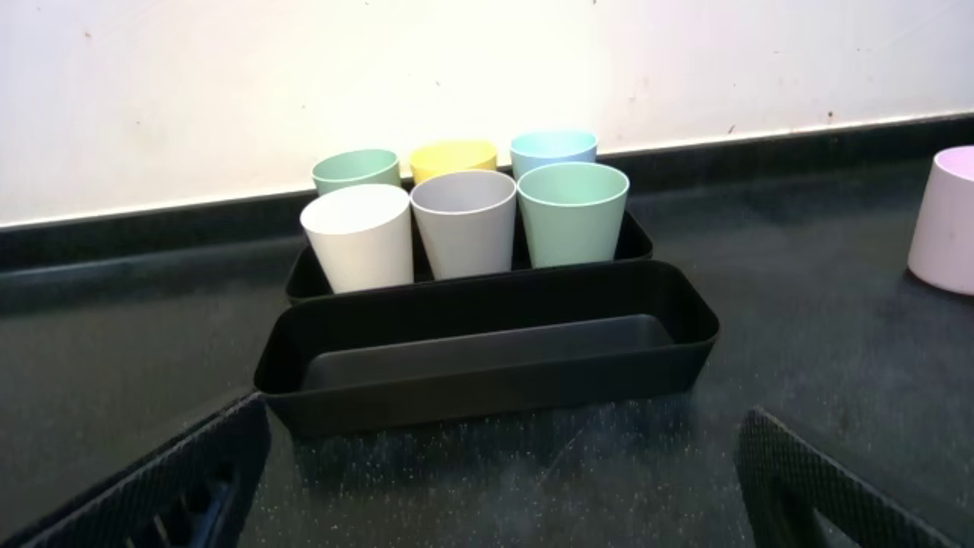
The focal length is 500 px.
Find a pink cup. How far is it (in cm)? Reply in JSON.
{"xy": [948, 221], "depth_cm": 33.4}
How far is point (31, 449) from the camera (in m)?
0.30
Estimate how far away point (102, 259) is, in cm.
48.7
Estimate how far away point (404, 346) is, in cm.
34.8
